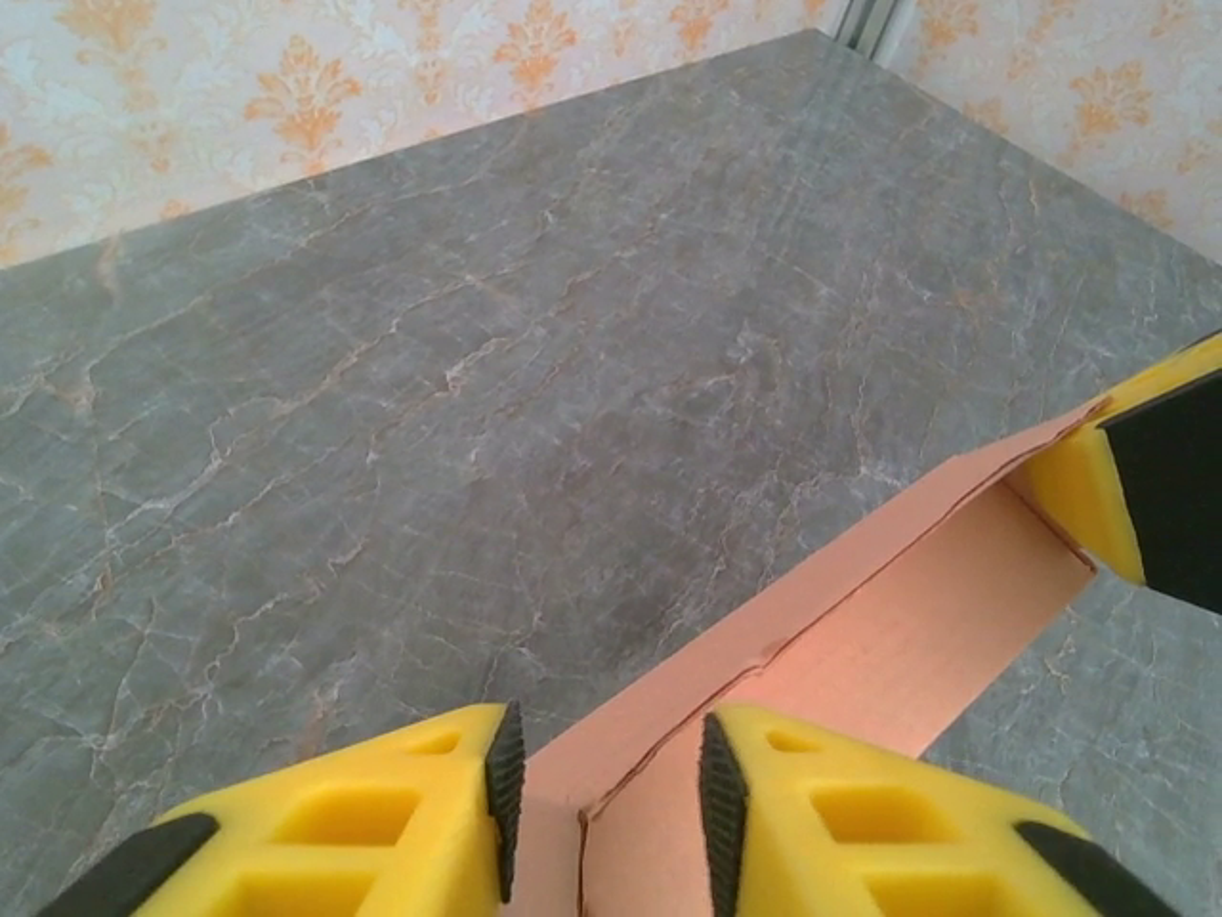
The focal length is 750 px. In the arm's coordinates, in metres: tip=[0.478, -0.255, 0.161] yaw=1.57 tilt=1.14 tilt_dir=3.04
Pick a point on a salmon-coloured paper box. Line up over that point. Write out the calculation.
Salmon-coloured paper box: pixel (871, 644)
Spot straight below the gripper: (509, 913)
Offset right in the image ≈ 0.062 m
Offset up in the image ≈ 0.035 m
Image right, in the arm's axes = (cos(yaw), sin(yaw)) = (cos(1.57), sin(1.57)) = (0.001, 1.000)
Image up, in the arm's axes = (-sin(yaw), cos(yaw)) = (-1.000, 0.001)
Move = offset right × image right + offset up × image up = 0.062 × (0.001, 1.000) + 0.035 × (-1.000, 0.001) = (-0.035, 0.062) m
Goal = tip + move = (0.478, -0.255) + (-0.035, 0.062) = (0.443, -0.193) m
Distance to move = √((-0.035)² + 0.062²) = 0.071 m
Lined up before the move (within 0.02 m)? 0.071 ≥ 0.02, so no
